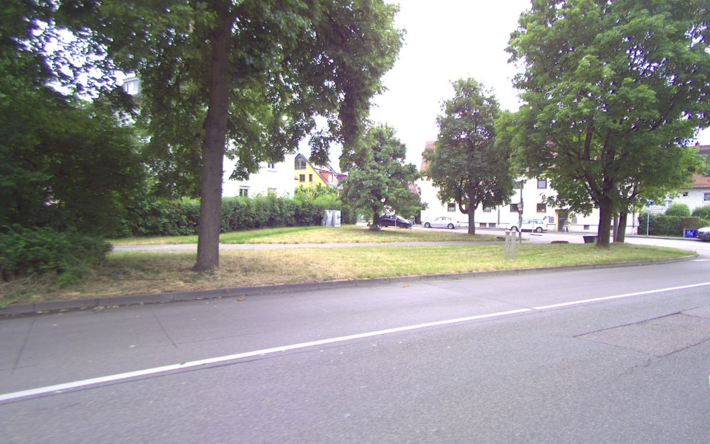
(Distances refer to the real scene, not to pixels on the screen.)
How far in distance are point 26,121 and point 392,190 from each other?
2353 centimetres

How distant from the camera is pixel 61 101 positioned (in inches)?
274

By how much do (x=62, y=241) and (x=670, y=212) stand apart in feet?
181

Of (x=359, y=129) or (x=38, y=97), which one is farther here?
(x=359, y=129)

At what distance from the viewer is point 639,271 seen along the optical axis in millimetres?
13299

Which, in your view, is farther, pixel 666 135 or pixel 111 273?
pixel 666 135

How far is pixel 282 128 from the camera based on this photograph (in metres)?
12.0

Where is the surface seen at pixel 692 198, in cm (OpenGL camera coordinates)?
(4411, 303, -5215)

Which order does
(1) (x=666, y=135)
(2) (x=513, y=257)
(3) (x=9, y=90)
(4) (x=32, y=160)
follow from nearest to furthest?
(3) (x=9, y=90)
(4) (x=32, y=160)
(2) (x=513, y=257)
(1) (x=666, y=135)

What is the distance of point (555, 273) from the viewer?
12373 mm

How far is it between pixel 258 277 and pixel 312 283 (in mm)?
1206

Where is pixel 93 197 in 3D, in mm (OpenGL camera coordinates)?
(-6060, 552, -8978)

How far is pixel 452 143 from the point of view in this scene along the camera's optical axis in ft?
107

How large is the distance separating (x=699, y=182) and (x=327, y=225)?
51376 mm

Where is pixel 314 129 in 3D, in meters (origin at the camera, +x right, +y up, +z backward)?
(-1.17, 2.59, -11.49)

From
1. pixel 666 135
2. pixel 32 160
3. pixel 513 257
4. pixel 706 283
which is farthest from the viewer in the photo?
pixel 666 135

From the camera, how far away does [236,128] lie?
10.4 metres

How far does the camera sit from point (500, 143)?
23.2m

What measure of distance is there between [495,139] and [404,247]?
991 centimetres

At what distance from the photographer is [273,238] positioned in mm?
21526

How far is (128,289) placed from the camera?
7.23 m

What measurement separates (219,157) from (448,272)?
674cm
